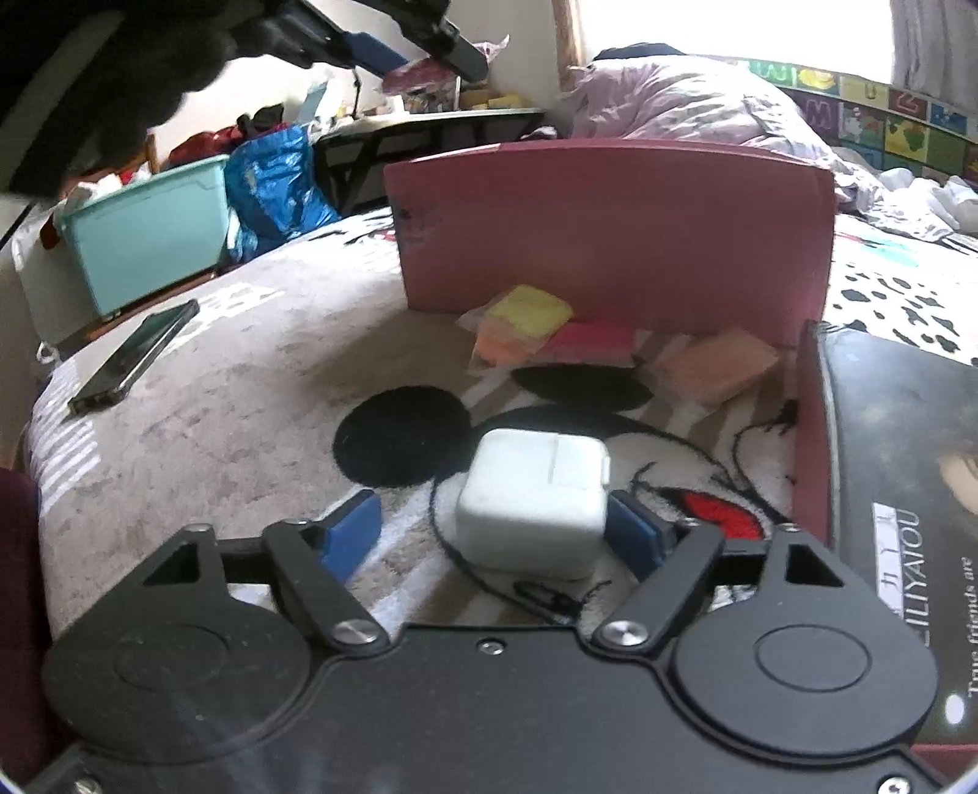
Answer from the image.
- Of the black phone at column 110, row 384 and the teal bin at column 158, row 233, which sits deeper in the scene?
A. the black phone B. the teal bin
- B
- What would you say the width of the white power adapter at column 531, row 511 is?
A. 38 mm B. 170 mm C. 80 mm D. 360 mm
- A
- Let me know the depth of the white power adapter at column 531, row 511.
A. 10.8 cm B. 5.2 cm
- A
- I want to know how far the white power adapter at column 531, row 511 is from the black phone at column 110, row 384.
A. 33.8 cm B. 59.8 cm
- A
